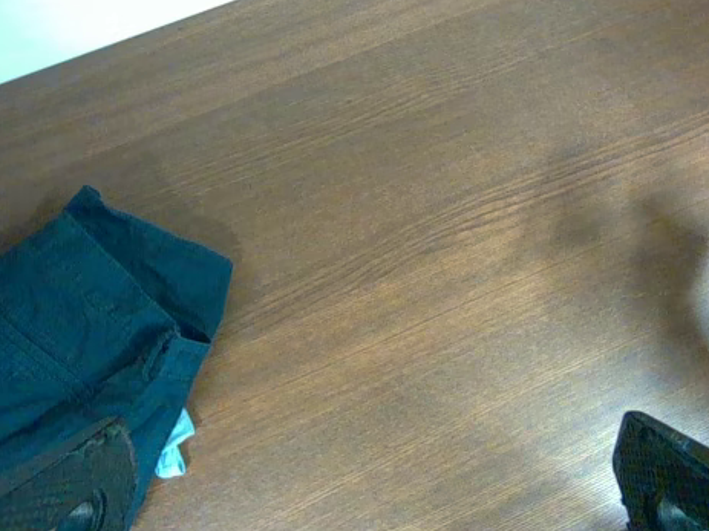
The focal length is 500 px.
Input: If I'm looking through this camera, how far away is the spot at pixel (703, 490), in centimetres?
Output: approximately 6.8 cm
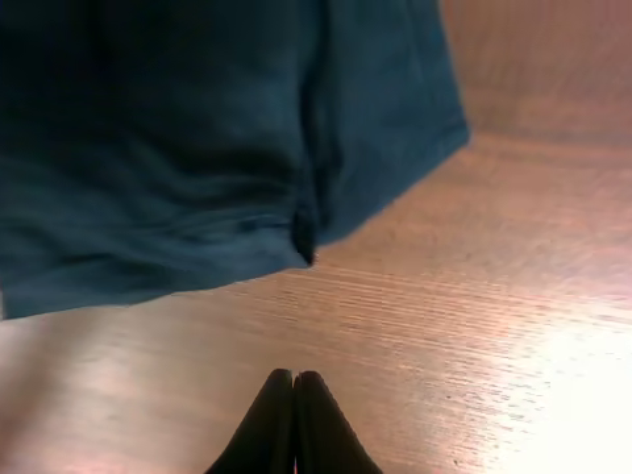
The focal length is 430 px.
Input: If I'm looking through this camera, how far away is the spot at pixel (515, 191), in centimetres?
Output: approximately 21.0 cm
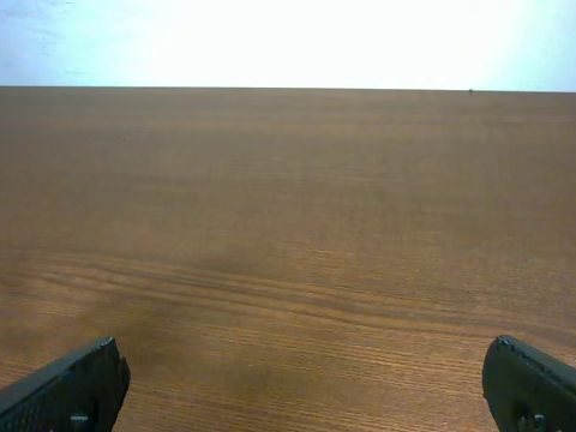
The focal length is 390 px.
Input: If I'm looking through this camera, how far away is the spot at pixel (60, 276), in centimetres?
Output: approximately 33.9 cm
